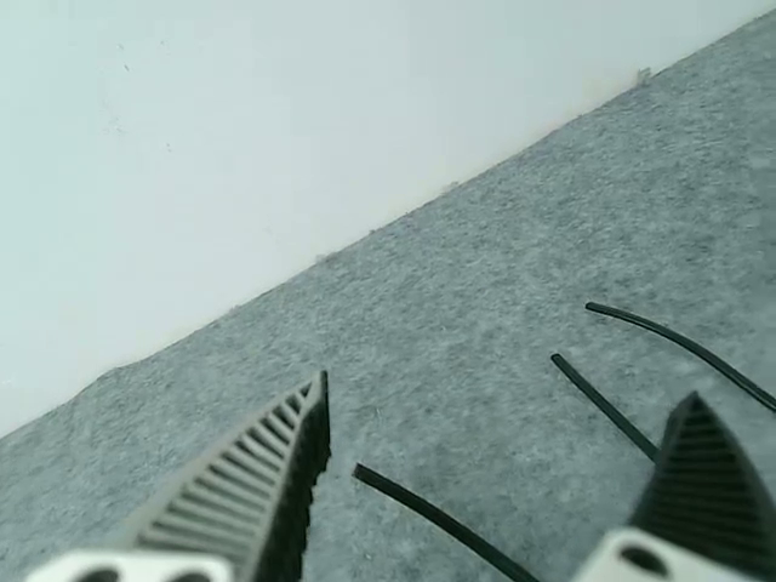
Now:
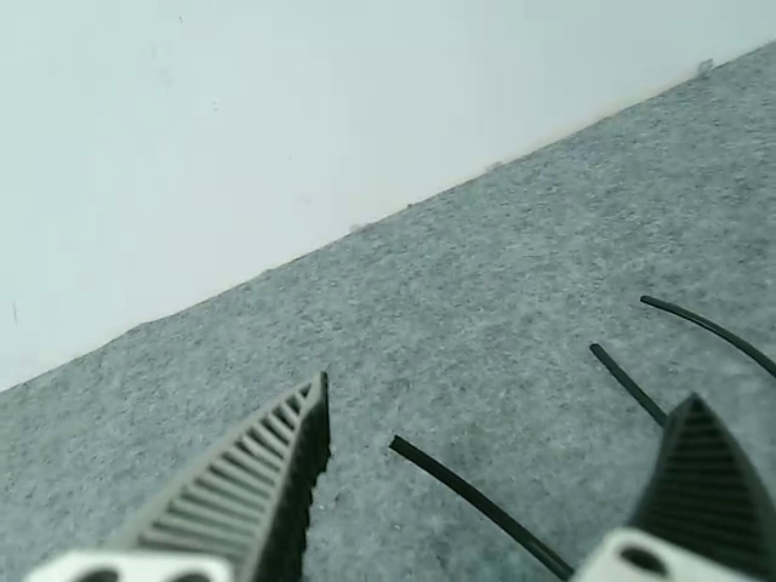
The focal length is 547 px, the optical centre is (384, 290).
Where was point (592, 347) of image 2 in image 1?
[553, 357]
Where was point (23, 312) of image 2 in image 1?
out of view
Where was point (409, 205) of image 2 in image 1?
[371, 231]
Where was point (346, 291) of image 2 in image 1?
[312, 322]
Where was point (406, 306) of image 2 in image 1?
[371, 331]
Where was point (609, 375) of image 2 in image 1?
[569, 383]
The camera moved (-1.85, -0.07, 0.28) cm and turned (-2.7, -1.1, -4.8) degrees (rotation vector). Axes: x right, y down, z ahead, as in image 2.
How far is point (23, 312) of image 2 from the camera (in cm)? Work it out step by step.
Same point in image 1: out of view, so can't triangulate
Depth ≈ 43.4 cm
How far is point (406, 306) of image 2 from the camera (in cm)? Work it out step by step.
Same point in image 1: (371, 331)
Lens distortion: small
Corrected for the turn = (371, 331) rotated by (2.7, 1.1, 4.8) degrees = (379, 304)
Shift in x = 379 − 406 = -27 px
Pixels from centre = 379 − 384 = -5 px
Depth = (focal length × move right − pixels from centre × move ahead) / shift = (547 × (-1.85) − (-5) × 0.28) / (-27) = (-1011.95 − (-1.4)) / (-27) = -1010.55 / (-27) = 37.4 cm
